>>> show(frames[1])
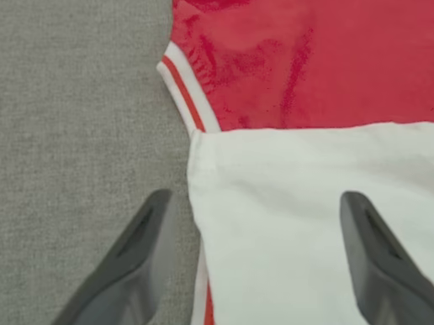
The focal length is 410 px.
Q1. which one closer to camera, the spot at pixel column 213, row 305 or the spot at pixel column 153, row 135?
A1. The spot at pixel column 213, row 305.

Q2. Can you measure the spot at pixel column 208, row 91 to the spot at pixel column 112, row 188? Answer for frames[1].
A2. 6.4 cm.

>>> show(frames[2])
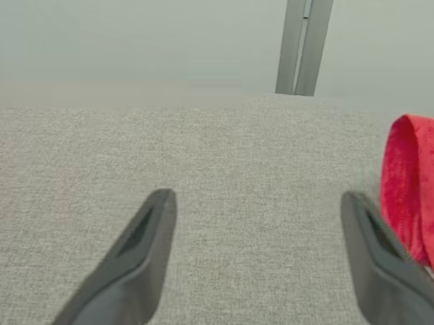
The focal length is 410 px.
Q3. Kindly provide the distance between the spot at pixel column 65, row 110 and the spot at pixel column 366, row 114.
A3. 31.0 cm.

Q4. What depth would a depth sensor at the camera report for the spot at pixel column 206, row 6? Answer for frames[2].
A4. 72.7 cm.

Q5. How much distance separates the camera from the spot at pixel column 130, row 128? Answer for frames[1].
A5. 19.4 cm.

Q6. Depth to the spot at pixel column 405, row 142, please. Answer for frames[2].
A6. 26.4 cm.

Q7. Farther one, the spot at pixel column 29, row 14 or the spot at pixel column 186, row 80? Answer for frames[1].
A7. The spot at pixel column 29, row 14.

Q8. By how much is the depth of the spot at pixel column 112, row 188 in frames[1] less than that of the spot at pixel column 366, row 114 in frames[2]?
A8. 26.3 cm.

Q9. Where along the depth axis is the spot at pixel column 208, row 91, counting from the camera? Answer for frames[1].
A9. 19.9 cm.

